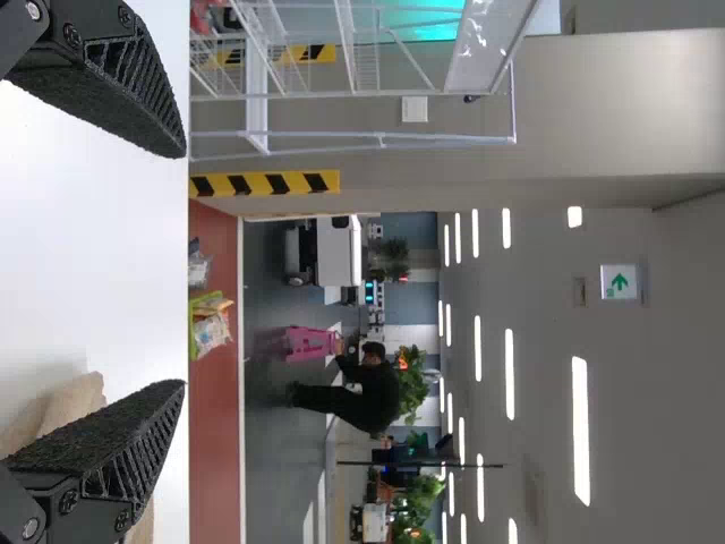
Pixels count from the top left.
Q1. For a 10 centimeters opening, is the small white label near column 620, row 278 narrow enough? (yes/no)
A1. no

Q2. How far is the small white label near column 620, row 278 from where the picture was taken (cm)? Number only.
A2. 288.3

